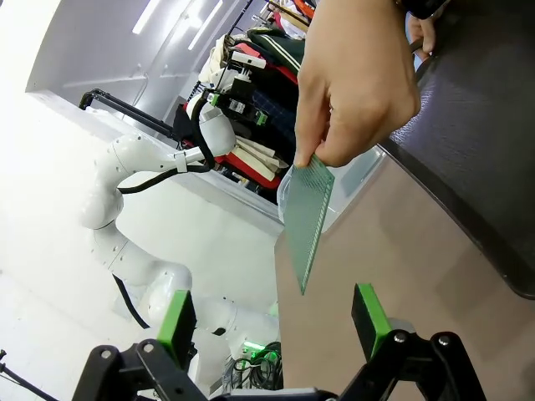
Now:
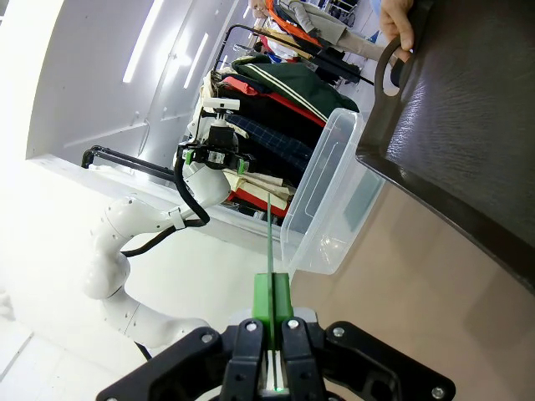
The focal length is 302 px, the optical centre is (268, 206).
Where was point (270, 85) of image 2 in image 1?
[281, 59]
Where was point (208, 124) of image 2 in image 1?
[232, 77]
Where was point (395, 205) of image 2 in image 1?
[392, 178]
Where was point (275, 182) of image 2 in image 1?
[267, 153]
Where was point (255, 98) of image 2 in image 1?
[264, 68]
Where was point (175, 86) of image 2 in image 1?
[180, 46]
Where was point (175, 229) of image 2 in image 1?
[176, 172]
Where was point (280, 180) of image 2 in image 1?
[272, 152]
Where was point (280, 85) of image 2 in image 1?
[291, 60]
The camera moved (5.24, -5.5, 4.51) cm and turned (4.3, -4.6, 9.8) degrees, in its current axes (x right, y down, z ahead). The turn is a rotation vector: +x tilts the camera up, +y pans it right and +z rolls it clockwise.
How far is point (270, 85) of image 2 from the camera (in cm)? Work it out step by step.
Match in image 1: (281, 59)
Lens distortion: too large to triangulate
Depth: about 153.8 cm
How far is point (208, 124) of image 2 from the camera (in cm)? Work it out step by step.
Match in image 1: (232, 77)
Lens distortion: too large to triangulate
Depth: about 63.4 cm
